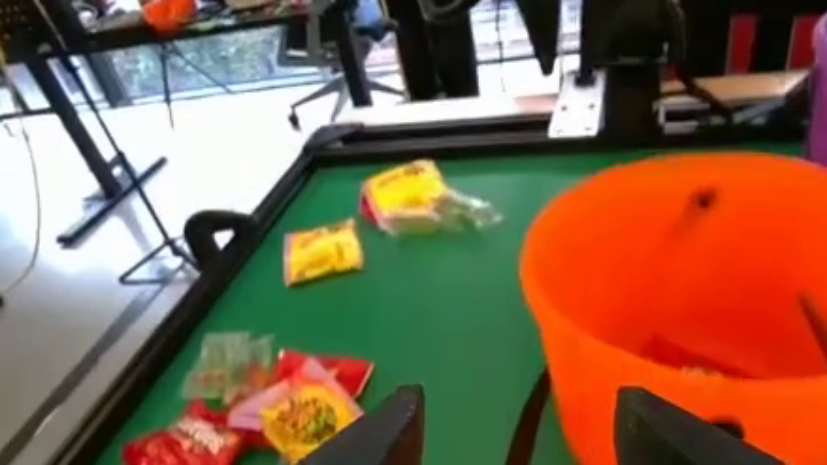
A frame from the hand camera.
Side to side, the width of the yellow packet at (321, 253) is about 71 mm.
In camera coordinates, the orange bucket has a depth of 361 mm.
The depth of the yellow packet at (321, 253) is 562 mm.
